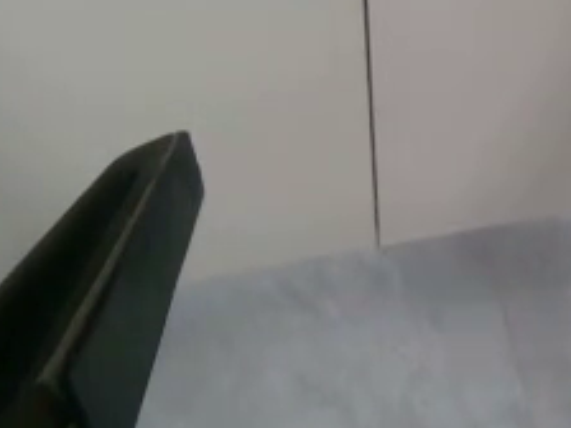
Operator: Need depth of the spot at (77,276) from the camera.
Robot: Somewhere near 101 millimetres.
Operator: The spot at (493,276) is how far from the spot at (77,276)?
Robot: That's roughly 787 millimetres.
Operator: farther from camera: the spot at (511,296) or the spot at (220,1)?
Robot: It would be the spot at (511,296).
